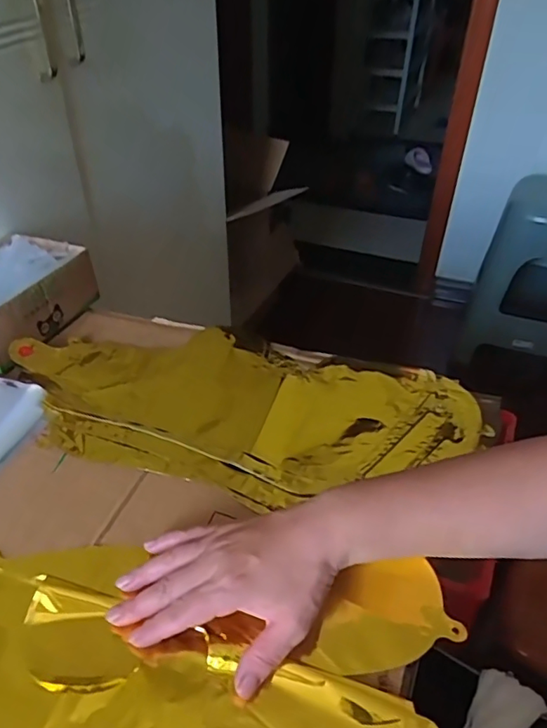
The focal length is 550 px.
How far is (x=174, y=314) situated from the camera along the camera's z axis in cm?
147.0

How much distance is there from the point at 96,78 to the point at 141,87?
0.09 meters

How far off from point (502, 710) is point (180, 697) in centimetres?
35.7

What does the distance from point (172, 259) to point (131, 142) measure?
298 mm

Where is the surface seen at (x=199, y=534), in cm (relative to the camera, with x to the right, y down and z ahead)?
(-5.6, 12.7, 39.7)

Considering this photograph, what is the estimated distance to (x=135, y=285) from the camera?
1.35m

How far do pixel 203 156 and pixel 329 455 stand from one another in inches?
35.90

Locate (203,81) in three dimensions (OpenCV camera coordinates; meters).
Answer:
(-0.133, -0.519, 1.057)

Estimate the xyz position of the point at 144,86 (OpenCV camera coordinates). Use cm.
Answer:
(-24.7, -52.1, 107.1)

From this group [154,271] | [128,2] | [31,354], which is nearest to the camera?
[31,354]

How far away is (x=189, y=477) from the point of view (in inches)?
18.77

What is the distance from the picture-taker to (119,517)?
445 mm

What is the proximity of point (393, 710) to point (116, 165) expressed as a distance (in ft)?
3.71

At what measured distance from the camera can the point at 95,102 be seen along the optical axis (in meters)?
1.09

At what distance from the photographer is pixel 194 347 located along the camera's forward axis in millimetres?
639

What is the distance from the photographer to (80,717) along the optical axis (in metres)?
0.32

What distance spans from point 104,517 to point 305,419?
0.21 m

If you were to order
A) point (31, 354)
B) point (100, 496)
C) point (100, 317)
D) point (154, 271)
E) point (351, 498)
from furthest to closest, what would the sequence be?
point (154, 271) > point (100, 317) > point (31, 354) > point (100, 496) > point (351, 498)

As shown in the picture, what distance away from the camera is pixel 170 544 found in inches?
15.88

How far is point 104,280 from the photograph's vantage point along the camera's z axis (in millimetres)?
1301

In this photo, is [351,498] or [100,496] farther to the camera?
[100,496]

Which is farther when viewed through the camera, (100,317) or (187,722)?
(100,317)

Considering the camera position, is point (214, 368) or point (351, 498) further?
point (214, 368)
